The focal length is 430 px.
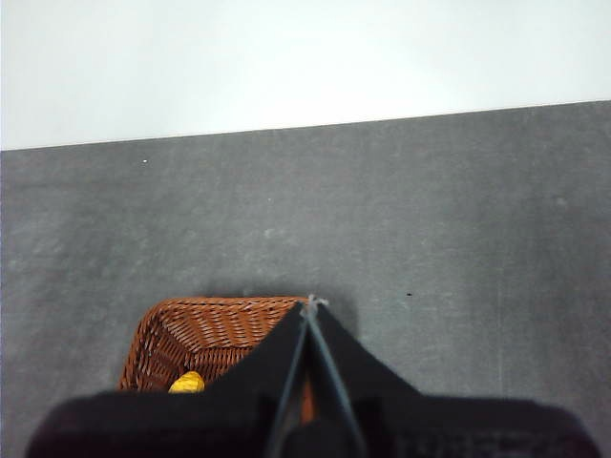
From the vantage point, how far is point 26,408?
45.1 cm

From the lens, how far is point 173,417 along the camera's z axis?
5.3cm

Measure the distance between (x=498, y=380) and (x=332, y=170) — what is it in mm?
324

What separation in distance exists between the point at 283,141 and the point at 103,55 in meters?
0.258

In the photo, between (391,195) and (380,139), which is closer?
(391,195)

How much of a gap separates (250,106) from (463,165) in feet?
1.004

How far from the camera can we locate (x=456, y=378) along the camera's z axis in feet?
1.364

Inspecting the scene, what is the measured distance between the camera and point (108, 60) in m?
0.568

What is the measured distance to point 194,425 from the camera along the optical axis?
52 millimetres

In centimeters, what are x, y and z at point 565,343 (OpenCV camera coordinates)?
(24.6, 11.2, 42.1)

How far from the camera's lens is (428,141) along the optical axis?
598 mm

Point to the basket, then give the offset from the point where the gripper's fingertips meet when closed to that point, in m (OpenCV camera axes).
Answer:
(206, 333), offset (-0.109, 0.083, 0.309)

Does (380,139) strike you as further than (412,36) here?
Yes

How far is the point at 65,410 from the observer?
54 mm

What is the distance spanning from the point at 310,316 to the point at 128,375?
1.107 feet

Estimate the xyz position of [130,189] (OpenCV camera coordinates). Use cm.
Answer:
(-26.2, -5.5, 61.9)

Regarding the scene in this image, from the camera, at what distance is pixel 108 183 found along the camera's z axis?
24.83 inches

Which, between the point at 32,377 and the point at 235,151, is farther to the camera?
the point at 235,151
